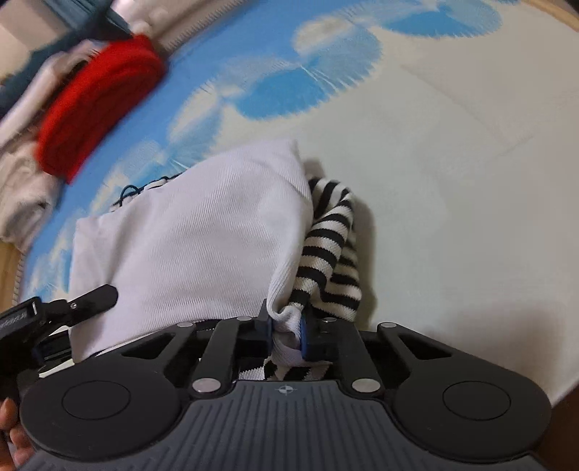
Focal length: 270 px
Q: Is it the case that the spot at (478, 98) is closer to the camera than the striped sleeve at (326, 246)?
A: No
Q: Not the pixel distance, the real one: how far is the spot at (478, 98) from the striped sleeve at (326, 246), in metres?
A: Close to 0.255 m.
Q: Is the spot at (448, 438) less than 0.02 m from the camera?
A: No
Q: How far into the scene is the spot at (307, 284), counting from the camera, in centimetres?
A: Its depth is about 13.4 cm.
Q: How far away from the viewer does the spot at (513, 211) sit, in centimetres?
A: Approximately 16.1 cm.
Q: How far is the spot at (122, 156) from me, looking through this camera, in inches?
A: The depth is 22.7 in.
